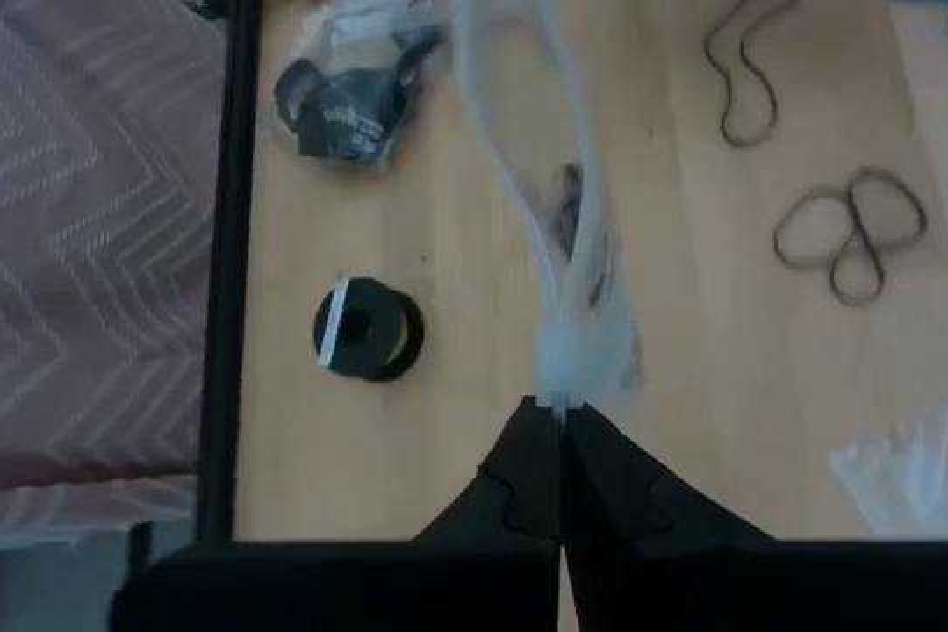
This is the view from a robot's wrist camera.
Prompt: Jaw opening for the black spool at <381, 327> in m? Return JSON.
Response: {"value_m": 0.072}

